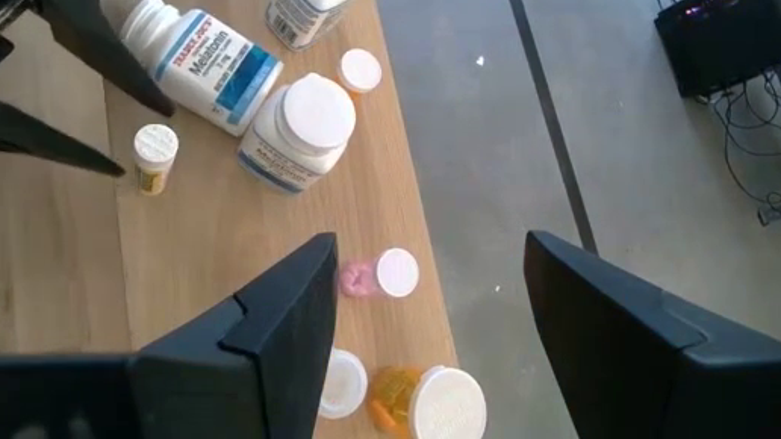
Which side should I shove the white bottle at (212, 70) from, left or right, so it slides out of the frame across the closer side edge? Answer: Right.
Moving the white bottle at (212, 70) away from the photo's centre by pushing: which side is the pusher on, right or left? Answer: Right.
